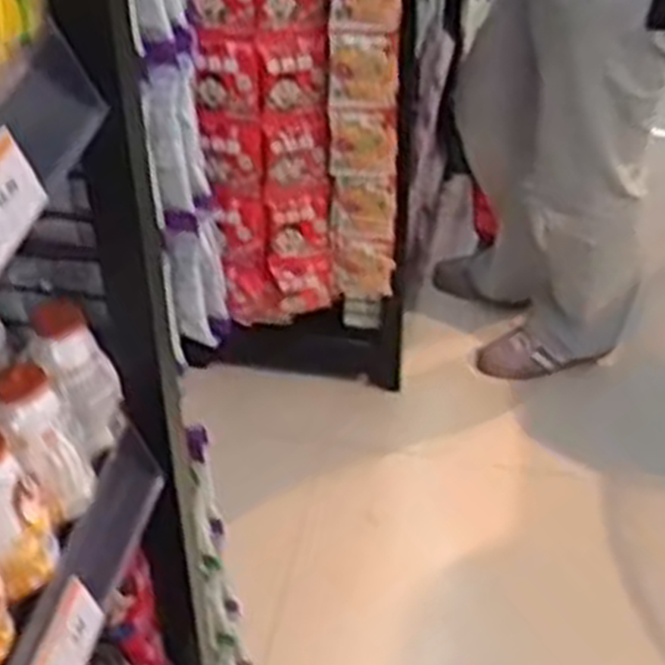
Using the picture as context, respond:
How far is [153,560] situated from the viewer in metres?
0.846

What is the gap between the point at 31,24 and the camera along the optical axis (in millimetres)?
564

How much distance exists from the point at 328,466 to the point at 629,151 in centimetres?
80.1

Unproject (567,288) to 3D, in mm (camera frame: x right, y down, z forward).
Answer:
(423, -77, 2092)

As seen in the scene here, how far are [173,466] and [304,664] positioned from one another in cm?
157.5

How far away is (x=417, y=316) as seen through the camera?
2.407 metres

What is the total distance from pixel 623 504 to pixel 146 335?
3.952 feet

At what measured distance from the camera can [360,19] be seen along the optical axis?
1.652 meters

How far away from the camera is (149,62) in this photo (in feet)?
2.183

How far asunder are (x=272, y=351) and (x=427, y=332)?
0.377 m

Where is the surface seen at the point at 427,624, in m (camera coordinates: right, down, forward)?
(0.197, 0.600, 2.285)

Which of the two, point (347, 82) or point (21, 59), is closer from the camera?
point (21, 59)

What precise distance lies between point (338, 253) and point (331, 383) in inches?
14.18

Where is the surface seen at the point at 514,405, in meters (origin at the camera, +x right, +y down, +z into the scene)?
(0.347, 0.142, 2.183)

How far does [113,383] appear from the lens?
2.353ft

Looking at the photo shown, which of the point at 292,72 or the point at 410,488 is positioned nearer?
the point at 292,72

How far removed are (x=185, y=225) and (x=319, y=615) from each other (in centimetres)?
163.3

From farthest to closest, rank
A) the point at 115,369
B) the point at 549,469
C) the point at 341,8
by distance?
the point at 549,469, the point at 341,8, the point at 115,369

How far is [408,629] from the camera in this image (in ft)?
7.503

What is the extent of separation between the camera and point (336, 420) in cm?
218.4

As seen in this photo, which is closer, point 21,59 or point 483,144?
point 21,59

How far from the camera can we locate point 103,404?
715 mm

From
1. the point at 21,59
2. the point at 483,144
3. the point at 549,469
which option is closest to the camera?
the point at 21,59
